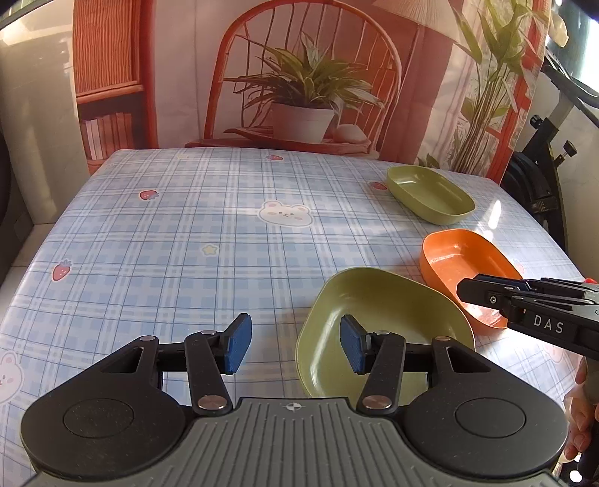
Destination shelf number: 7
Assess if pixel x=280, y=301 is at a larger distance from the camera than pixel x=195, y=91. No.
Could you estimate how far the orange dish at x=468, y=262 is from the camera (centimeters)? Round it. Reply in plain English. Judging by eye, the orange dish at x=468, y=262 is 33 centimeters from the camera.
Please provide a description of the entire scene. A table covered with a blue-and-white checked cloth bearing small printed decorations holds two green dishes and one orange dish. A black and grey gripper occupies the foreground, and a hand holding another black device is visible at the right. Behind the table hangs a printed backdrop depicting a potted plant on a chair, with what appears to be exercise equipment to the right.
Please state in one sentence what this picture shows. The picture shows a robotic gripper in front of a table covered with a checked cloth, on which several colored dishes have been placed.
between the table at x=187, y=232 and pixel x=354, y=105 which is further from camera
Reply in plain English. Of the table at x=187, y=232 and pixel x=354, y=105, the one farther from the camera is pixel x=354, y=105.
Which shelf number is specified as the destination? Shelf 7
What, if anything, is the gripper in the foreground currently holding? It appears to be holding nothing.
